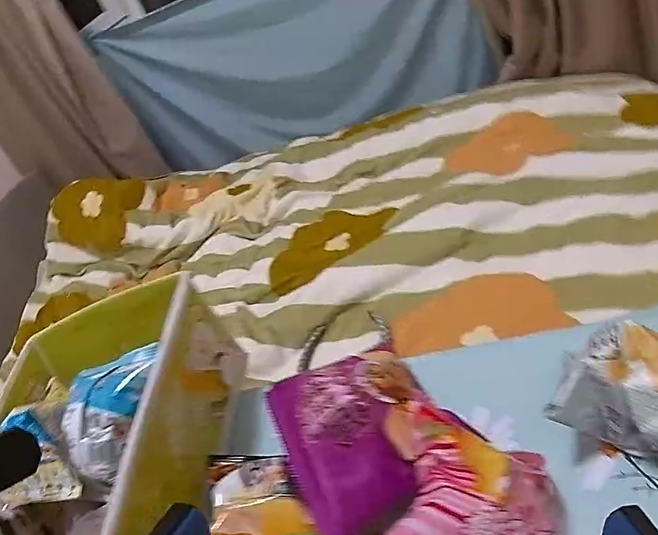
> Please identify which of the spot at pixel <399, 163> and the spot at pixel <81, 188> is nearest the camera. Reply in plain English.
Looks like the spot at pixel <399, 163>.
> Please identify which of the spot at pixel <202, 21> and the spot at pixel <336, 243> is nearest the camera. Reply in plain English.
Looks like the spot at pixel <336, 243>.
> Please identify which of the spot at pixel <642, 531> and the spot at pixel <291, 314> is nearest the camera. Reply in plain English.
Looks like the spot at pixel <642, 531>.
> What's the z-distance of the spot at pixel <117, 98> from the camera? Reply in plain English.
Depth: 1372mm.
